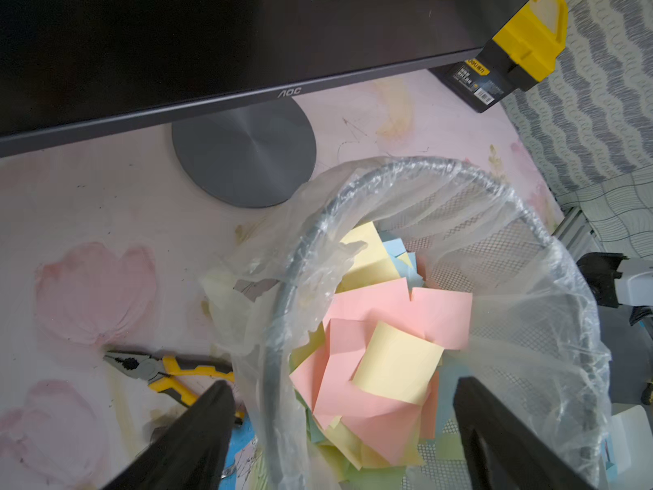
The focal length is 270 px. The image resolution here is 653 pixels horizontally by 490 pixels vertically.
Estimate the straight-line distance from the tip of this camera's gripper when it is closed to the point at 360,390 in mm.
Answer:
144

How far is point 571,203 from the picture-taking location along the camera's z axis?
668 mm

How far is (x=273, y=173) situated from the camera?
40.7cm

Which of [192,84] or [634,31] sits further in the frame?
[634,31]

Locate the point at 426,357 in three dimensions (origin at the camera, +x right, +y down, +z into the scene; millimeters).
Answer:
(86, 90, 231)

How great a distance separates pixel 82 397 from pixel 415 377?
0.338 metres

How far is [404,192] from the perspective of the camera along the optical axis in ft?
0.619

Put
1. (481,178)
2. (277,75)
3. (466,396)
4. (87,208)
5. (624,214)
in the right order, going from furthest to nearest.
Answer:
1. (624,214)
2. (87,208)
3. (277,75)
4. (481,178)
5. (466,396)

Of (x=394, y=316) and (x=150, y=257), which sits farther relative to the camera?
(x=150, y=257)

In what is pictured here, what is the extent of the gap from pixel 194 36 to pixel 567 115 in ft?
2.578

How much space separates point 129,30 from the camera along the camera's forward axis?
0.467 ft

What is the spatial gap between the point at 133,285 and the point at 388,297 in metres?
0.297

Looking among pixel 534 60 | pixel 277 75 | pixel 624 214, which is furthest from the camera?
pixel 624 214

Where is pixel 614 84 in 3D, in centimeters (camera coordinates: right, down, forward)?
(58.3, -30.4, 50.8)

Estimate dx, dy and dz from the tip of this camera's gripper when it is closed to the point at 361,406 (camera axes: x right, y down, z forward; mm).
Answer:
(23, 77, 133)

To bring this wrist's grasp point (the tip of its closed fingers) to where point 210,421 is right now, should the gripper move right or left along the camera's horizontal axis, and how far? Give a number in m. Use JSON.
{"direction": "left", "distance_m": 0.040}

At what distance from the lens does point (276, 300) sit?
12.6 centimetres

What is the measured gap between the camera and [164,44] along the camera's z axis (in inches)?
6.18

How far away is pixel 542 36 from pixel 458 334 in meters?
0.509

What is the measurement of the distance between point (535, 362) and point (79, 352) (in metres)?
0.441

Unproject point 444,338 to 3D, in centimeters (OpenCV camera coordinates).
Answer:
(10.9, 8.0, 24.6)

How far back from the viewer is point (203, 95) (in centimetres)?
20.2

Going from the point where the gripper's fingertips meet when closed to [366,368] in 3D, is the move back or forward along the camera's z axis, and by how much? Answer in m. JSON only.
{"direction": "forward", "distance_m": 0.122}

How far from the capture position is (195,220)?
1.220 feet

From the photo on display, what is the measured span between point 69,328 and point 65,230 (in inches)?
3.99

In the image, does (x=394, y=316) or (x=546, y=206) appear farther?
(x=546, y=206)

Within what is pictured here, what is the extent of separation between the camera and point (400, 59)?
28.1cm
